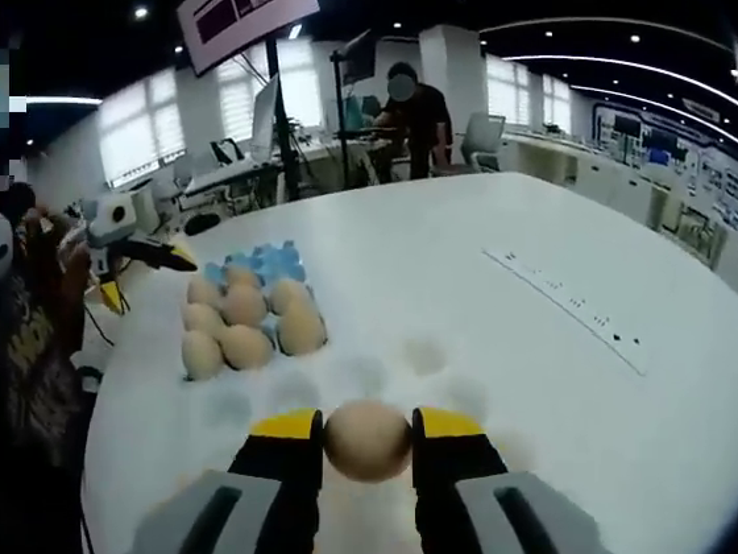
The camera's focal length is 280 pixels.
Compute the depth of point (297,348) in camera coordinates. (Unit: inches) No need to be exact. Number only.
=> 9
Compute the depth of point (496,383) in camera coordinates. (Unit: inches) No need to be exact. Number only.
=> 8
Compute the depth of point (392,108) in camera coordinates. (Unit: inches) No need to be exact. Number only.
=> 82
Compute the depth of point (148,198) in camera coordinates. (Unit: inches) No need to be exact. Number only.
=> 110
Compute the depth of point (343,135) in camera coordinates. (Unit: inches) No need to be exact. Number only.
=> 69
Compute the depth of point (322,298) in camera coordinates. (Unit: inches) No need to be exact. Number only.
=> 13
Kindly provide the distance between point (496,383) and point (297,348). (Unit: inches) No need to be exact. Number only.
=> 7
